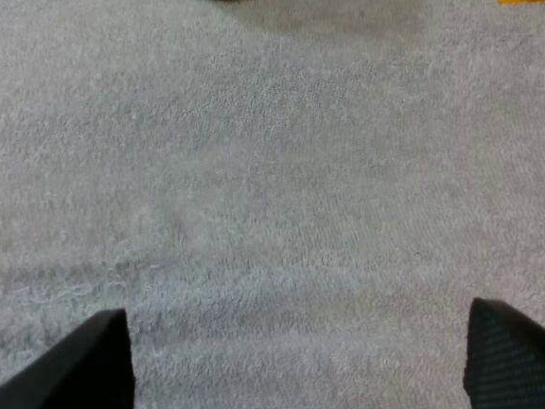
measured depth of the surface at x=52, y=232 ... 33.8 cm.
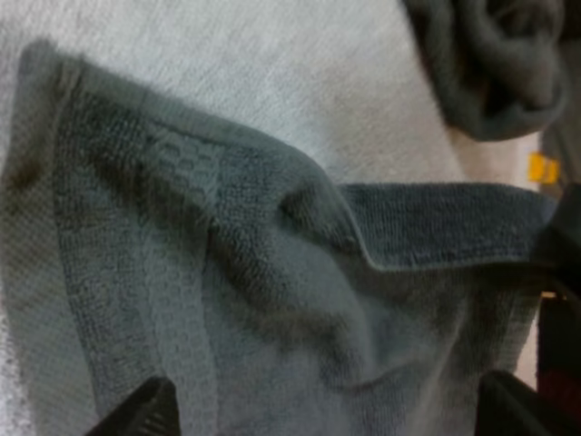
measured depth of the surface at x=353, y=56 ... 30.2 cm.
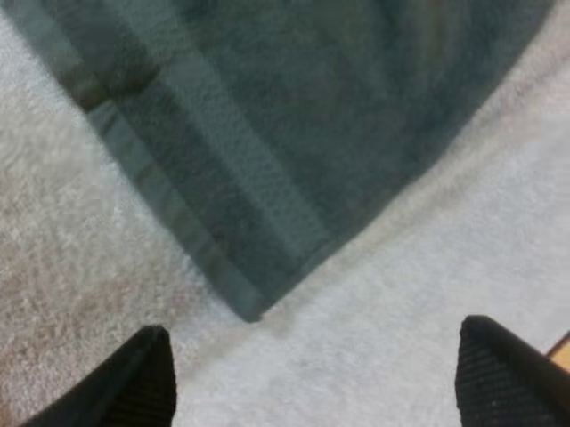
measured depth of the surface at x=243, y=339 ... 31.2 cm.
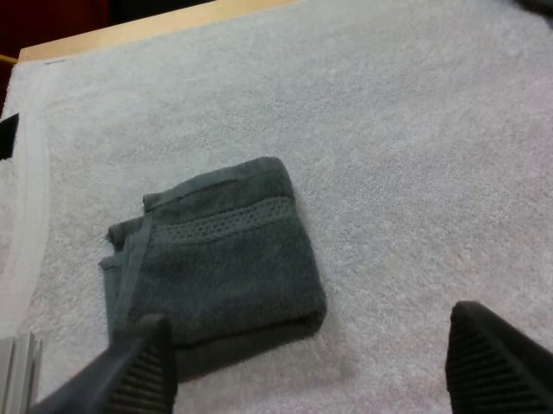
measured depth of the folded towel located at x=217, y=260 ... 36.1 cm.
